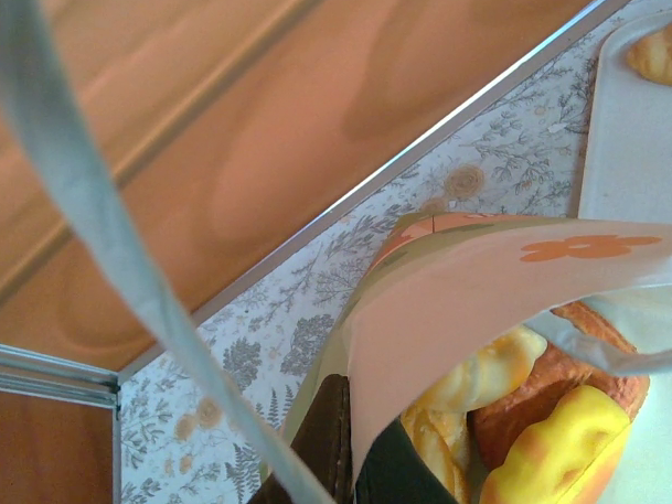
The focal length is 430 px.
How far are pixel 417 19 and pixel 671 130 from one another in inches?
9.19

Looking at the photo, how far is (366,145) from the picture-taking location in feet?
1.58

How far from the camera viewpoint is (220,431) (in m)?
0.45

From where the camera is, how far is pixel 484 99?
448 millimetres

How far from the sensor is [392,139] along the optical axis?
1.595 ft

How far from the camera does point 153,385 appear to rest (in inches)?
21.20

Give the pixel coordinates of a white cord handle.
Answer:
[98, 237]

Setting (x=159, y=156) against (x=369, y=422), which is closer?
(x=369, y=422)

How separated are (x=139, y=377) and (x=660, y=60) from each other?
2.105 ft

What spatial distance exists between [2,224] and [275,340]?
0.28 metres

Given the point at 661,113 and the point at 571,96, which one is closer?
the point at 661,113

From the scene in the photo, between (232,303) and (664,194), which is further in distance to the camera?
(232,303)

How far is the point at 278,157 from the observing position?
45.9 centimetres

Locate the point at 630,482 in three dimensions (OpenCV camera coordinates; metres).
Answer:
(0.174, 0.136, 0.251)

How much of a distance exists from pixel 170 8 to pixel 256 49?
7.5cm

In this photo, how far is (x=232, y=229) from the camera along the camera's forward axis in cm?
50.9

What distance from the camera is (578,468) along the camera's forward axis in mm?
163

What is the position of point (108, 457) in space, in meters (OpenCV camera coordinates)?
(-0.308, 0.278, 0.585)
